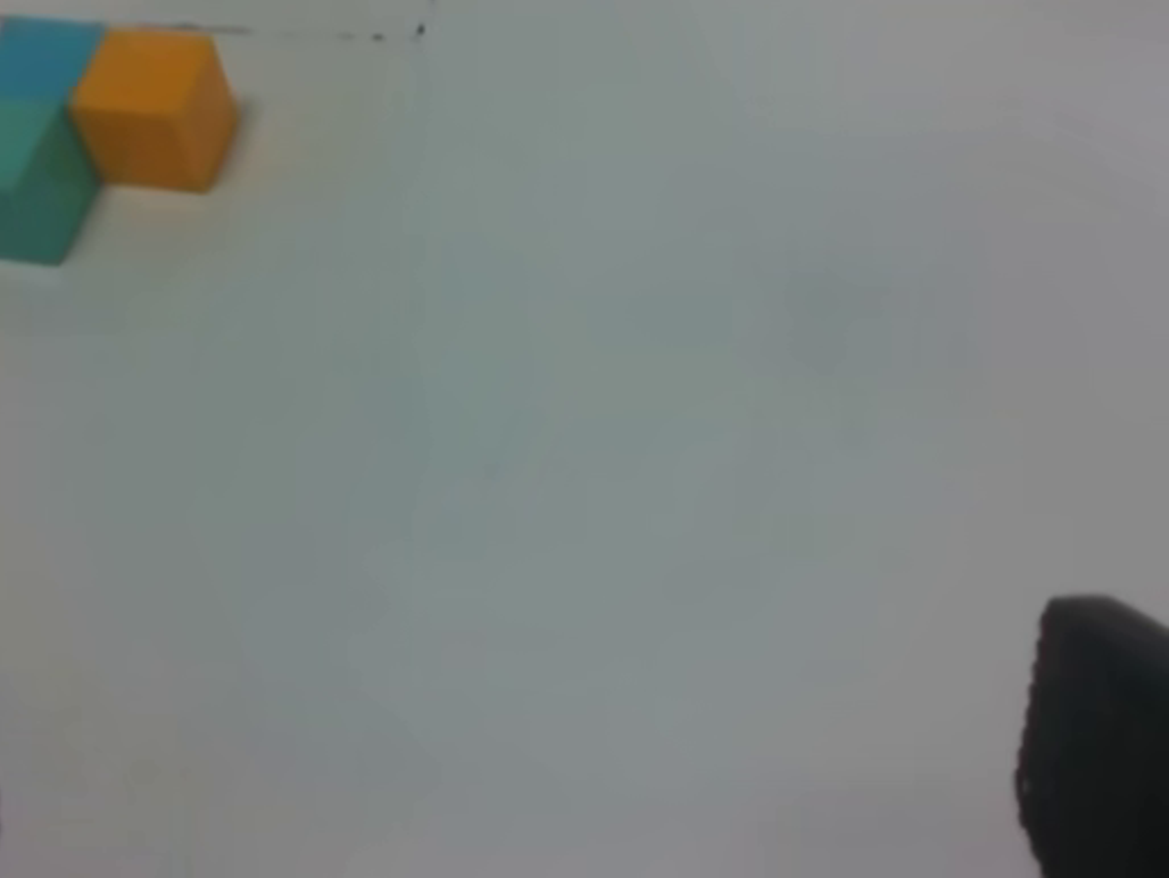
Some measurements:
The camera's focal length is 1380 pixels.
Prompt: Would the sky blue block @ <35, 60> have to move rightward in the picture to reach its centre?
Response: Yes

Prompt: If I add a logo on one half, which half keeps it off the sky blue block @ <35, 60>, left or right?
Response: Right

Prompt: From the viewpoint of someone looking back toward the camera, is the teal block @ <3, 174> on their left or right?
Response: Right

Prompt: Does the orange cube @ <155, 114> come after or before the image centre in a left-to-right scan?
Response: Before

